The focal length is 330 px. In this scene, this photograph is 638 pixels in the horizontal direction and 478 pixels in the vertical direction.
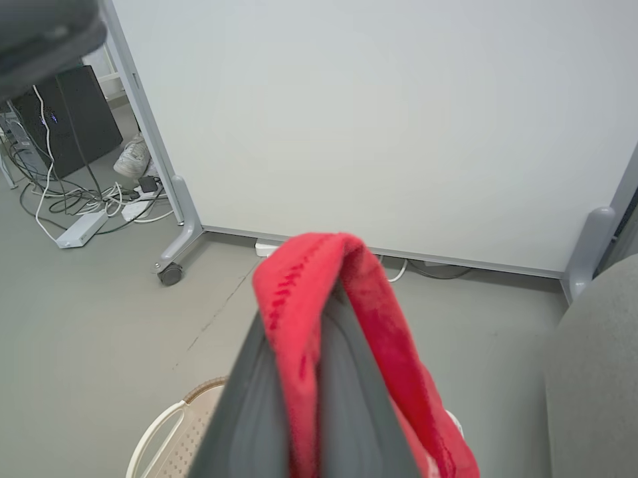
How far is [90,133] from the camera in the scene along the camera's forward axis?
173.3 cm

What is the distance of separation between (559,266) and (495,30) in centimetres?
47.8

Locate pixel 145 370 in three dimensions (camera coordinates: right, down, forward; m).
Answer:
(-0.368, 0.280, 0.668)

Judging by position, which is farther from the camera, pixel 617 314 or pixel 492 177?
pixel 492 177

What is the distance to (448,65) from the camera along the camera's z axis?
0.520m

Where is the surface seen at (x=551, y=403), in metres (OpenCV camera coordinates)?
(0.300, 0.213, 0.417)

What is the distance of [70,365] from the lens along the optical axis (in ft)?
2.283

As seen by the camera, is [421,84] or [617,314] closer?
[617,314]

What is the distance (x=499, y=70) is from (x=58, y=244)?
1.347 m

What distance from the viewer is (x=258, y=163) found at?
759mm

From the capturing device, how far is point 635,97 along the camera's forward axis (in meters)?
0.465

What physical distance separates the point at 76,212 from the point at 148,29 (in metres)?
0.955

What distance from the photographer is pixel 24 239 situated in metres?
1.152

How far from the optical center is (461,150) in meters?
0.594

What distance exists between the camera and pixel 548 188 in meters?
0.586

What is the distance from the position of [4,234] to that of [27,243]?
197 millimetres

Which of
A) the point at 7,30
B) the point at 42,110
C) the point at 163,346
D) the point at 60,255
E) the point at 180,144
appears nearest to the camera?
the point at 7,30
